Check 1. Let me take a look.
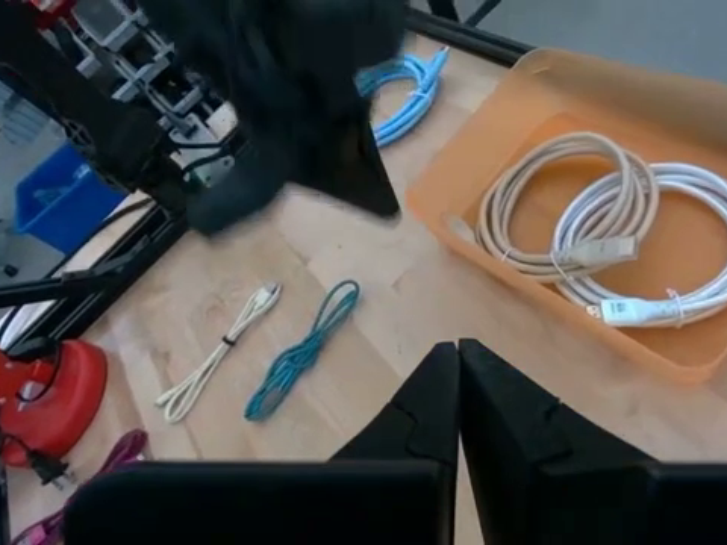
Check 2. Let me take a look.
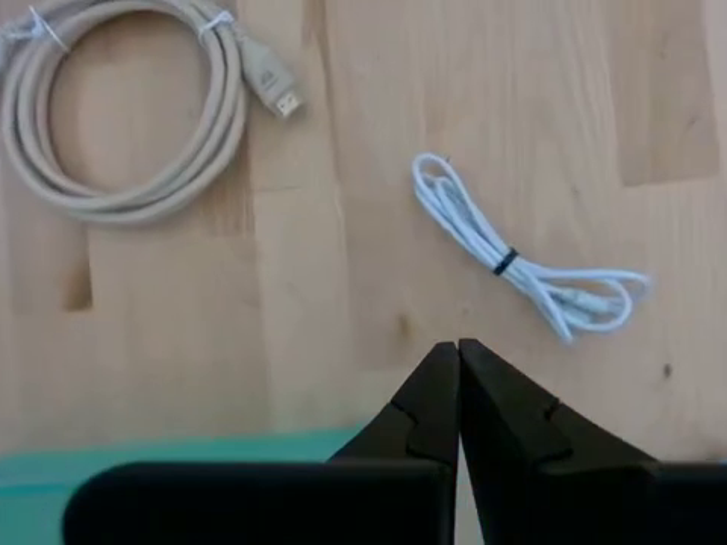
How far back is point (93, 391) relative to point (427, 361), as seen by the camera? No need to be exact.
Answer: 19cm
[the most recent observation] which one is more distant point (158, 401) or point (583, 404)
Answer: point (158, 401)
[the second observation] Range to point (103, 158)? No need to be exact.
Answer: 28cm
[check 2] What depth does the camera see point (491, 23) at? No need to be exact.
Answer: 24cm
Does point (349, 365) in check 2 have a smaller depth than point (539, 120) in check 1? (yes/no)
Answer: yes
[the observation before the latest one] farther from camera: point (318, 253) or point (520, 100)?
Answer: point (318, 253)
